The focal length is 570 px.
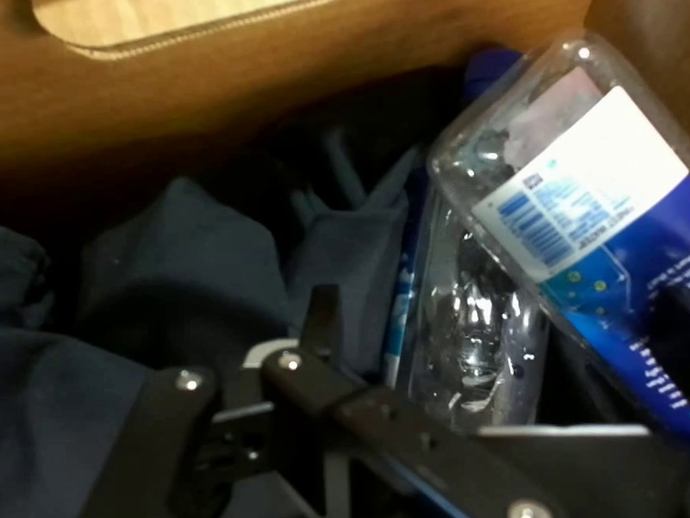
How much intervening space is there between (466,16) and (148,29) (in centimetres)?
12.7

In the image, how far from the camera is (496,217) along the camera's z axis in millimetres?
161

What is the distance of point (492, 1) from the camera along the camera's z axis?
0.22m

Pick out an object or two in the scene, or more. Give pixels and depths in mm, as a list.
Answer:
- dark cloth (187, 260): 174 mm
- top bottle (591, 198): 148 mm

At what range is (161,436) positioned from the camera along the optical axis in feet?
0.32

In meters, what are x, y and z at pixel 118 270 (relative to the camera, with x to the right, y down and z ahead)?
(-0.069, 0.003, 0.181)

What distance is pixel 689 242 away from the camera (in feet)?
0.48

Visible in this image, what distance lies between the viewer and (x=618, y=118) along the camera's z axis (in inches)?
5.58

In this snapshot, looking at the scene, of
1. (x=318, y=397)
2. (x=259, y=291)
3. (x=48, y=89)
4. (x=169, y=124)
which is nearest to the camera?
(x=318, y=397)

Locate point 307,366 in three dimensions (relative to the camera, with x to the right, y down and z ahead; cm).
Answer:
(-0.7, 2.2, 11.6)

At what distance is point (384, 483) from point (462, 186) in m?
0.10

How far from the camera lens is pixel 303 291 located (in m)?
0.18

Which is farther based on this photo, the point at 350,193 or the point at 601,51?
the point at 350,193

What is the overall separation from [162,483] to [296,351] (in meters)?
0.04

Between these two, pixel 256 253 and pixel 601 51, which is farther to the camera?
pixel 256 253

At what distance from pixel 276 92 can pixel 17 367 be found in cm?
13.3

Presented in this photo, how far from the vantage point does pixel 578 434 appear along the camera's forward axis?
0.311ft

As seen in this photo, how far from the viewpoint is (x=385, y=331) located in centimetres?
20.2
